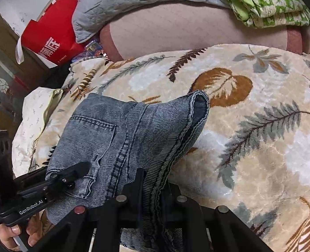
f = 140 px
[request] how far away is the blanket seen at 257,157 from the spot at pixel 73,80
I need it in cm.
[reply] Around 69.2cm, point to point.
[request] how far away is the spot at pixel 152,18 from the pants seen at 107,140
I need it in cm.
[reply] Around 41.1cm, point to point.
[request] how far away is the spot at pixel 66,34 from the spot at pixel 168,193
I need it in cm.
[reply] Around 67.5cm, point to point.
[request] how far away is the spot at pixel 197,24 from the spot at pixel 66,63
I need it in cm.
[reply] Around 64.4cm, point to point.
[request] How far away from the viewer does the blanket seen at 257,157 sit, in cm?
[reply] Roughly 15.1cm.
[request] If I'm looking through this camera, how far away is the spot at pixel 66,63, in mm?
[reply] 561mm from the camera.
